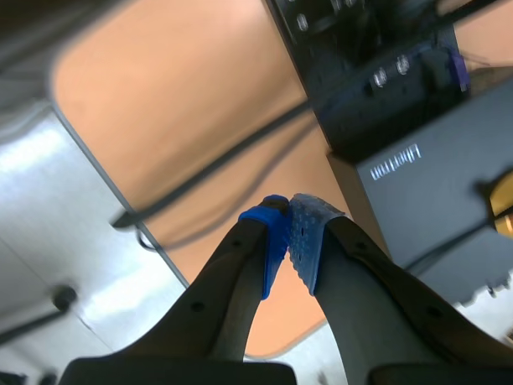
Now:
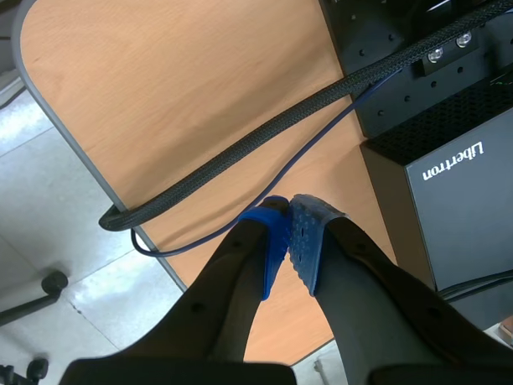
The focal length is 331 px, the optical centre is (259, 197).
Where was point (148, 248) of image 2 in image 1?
[152, 245]
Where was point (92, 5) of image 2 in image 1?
[108, 52]
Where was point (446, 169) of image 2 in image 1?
[391, 170]
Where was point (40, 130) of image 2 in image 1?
[55, 156]
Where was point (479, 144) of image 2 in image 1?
[416, 149]
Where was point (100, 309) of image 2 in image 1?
[107, 325]
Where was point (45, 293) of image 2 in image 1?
[57, 310]
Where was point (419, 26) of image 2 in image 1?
[366, 57]
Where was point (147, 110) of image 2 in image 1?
[150, 130]
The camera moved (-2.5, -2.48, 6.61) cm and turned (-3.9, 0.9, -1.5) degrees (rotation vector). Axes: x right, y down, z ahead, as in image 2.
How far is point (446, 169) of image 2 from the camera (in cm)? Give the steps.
Same point in image 1: (391, 170)
Lens distortion: small
Without the rotation = (391, 170) rotated by (3.9, -0.9, 1.5) degrees = (387, 151)
Parallax in x = 387 − 446 = -59 px
Pixels from centre = 387 − 259 = 128 px
Depth = (focal length × move right − pixels from centre × move ahead) ÷ parallax = (331 × (-2.5) − 128 × 6.61) ÷ (-59) = (-827.5 − 846.08) ÷ (-59) = -1673.58 ÷ (-59) = 28.4 cm
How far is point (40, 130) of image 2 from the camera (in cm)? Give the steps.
Same point in image 1: (55, 156)
Lens distortion: small
Without the rotation = (55, 156) rotated by (3.9, -0.9, 1.5) degrees = (47, 127)
Parallax in x = 47 − 40 = 7 px, too small to triangulate
Depth ≈ 93.6 cm
